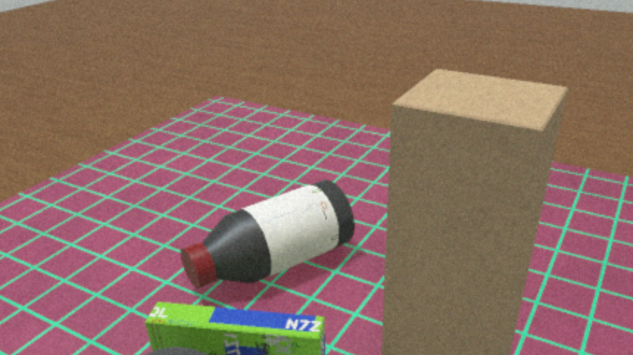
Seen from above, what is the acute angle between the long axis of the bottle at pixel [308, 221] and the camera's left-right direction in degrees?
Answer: 34
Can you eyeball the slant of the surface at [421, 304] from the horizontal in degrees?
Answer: 90
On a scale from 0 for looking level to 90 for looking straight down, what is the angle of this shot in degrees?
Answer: 28
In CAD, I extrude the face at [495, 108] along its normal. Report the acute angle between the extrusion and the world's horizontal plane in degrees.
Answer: 90
